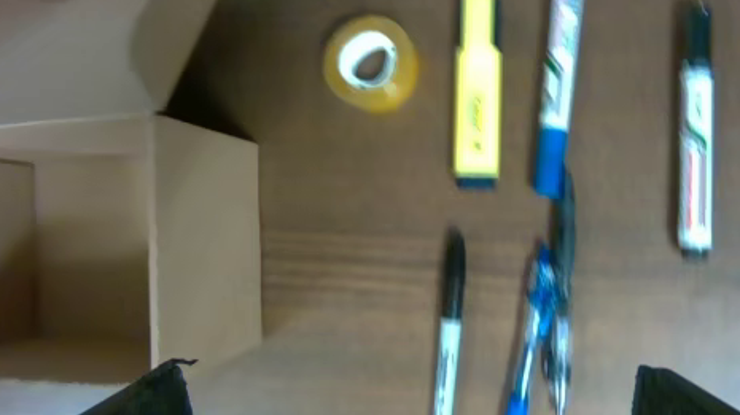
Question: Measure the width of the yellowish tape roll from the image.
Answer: 2.3 in

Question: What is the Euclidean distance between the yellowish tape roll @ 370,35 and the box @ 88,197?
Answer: 9.6 in

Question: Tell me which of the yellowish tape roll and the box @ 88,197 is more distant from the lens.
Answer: the box

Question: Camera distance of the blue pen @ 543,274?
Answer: 11.8 in

